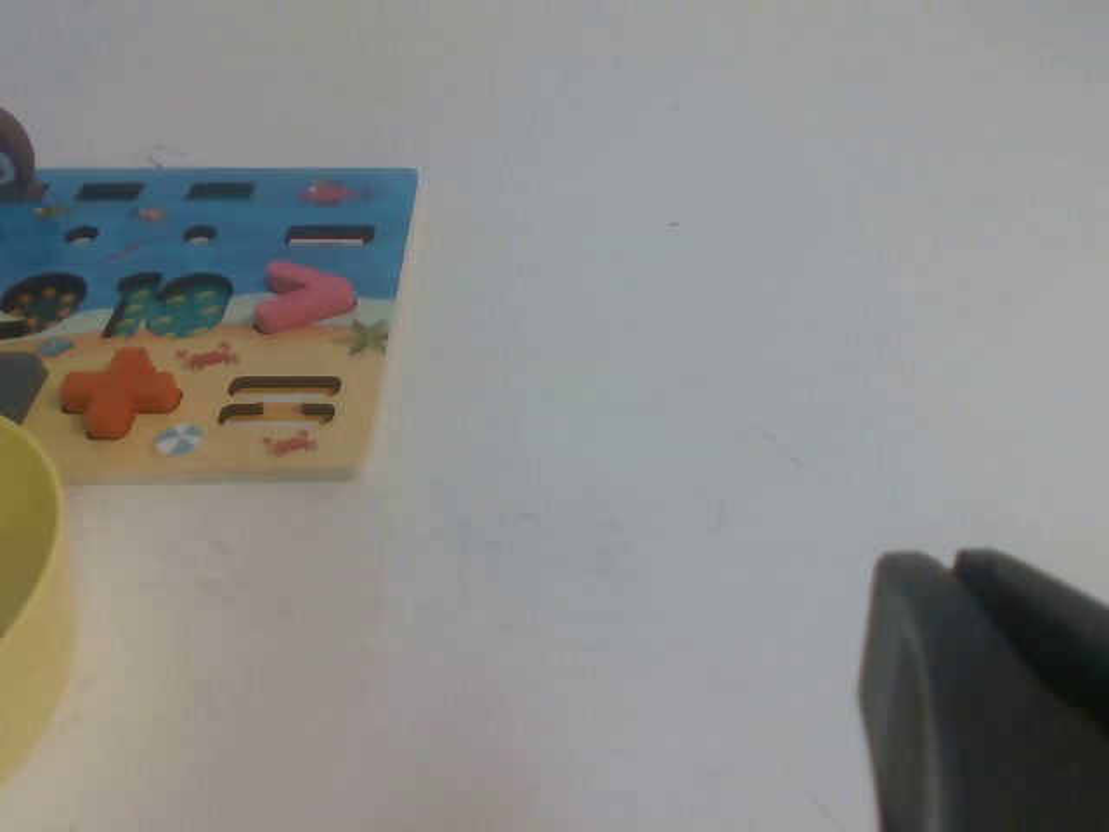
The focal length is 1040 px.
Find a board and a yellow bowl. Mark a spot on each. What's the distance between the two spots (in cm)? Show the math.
Board: pixel (198, 316), depth: about 36.1 cm
Yellow bowl: pixel (37, 590), depth: about 22.5 cm
Gap in the image plane: about 7.4 cm
Depth gap = 36.1 - 22.5 = 13.6 cm
Total distance = sqrt(gap in the image plane^2 + depth gap^2) = sqrt(7.4^2 + 13.6^2) = 15.5 cm
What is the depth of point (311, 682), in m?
0.254
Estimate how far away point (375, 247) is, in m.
0.392
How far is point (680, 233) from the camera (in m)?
0.400
